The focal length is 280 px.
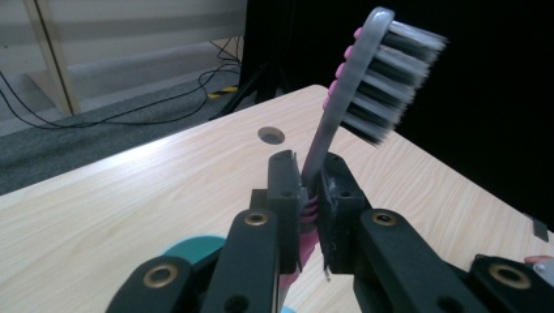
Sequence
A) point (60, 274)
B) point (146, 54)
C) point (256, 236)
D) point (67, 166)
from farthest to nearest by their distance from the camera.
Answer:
point (146, 54) → point (67, 166) → point (60, 274) → point (256, 236)

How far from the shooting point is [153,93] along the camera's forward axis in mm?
1606

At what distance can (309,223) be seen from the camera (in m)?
0.096

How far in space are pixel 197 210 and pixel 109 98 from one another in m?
1.414

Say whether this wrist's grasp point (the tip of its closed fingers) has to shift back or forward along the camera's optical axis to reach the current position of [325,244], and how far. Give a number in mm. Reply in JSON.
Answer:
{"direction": "back", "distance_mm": 28}

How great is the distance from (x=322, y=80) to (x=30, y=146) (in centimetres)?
127.4

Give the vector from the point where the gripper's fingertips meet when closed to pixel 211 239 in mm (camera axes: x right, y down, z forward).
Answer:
(-63, 61, 115)

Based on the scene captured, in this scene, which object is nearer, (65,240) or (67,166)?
(65,240)

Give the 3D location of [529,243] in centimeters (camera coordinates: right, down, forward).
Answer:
(41.1, 14.2, 45.5)

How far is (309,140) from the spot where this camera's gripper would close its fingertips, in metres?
0.408

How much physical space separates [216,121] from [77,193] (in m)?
0.232

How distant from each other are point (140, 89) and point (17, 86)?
0.538 m

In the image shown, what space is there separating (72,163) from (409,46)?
1.374 m

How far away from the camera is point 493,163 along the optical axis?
34.28 inches

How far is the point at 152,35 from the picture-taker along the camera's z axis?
1384 mm

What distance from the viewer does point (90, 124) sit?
1314mm

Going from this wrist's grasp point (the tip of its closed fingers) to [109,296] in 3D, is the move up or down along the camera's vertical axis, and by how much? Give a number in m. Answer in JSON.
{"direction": "down", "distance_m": 0.127}

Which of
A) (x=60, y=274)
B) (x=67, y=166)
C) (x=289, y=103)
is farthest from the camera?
(x=67, y=166)

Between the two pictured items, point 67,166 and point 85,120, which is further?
point 85,120

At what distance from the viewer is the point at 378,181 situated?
47.5 centimetres

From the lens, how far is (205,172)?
40.4 cm

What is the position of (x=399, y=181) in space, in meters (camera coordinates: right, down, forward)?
(0.213, 0.045, 0.488)

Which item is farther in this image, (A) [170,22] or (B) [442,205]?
(A) [170,22]

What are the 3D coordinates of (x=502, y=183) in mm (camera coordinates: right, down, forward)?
(705, 85, 872)

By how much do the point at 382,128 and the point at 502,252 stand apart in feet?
1.604

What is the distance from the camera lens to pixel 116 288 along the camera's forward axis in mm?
273

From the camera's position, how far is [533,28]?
0.700 m
